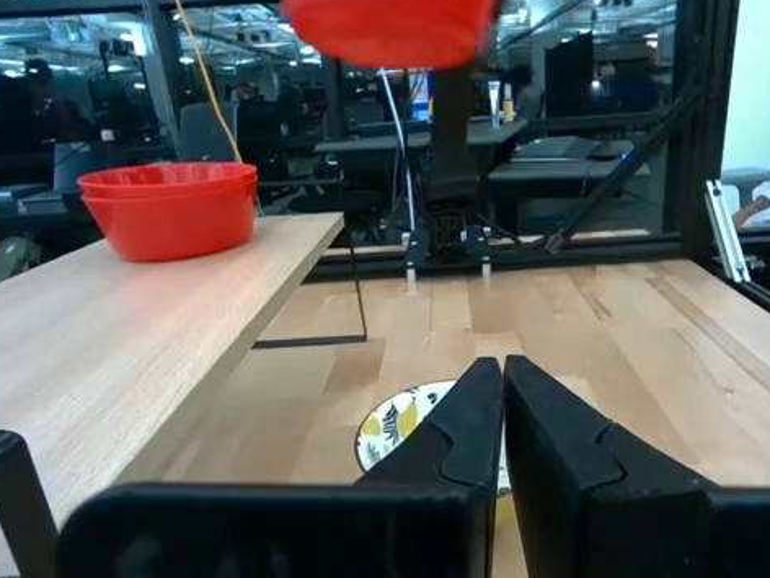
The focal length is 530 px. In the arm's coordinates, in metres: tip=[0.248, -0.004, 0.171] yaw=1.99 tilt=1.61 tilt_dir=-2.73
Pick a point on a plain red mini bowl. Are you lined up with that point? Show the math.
Plain red mini bowl: at (190, 226)
Spot straight below the gripper: below the picture
Error right in the picture: about -0.197 m
Error up in the picture: about 0.266 m
Picture right, in the arm's axes = (cos(yaw), sin(yaw)) = (cos(1.99), sin(1.99)) = (-0.407, 0.913)
Picture up, in the arm's axes = (-sin(yaw), cos(yaw)) = (-0.913, -0.407)
Move = error right * picture right + error up * picture up = -0.197 * (-0.407, 0.913) + 0.266 * (-0.913, -0.407) = (-0.163, -0.288) m
New position = tip + move = (0.248, -0.004) + (-0.163, -0.288) = (0.085, -0.292) m
Distance to move = sqrt((-0.163)^2 + (-0.288)^2) = 0.331 m
Lined up (within 0.02 m)? 0.331 >= 0.02, so no
